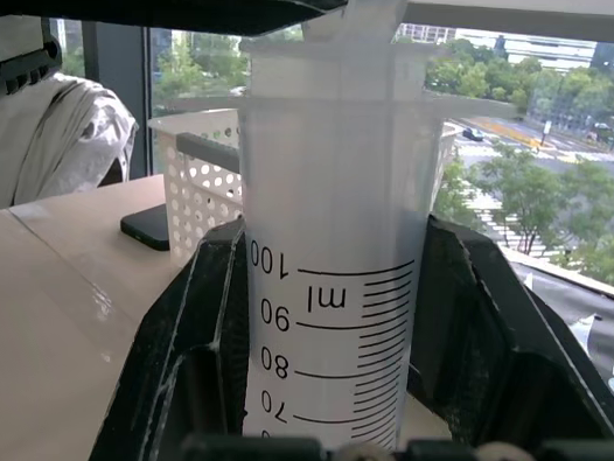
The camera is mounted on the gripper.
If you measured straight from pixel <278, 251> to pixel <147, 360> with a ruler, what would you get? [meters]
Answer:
The vector from pixel <278, 251> to pixel <147, 360> has a length of 0.029 m.
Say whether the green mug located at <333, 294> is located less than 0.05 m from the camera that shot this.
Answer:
I don't see a green mug.
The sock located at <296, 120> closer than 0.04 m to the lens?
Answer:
I can't spot any sock.
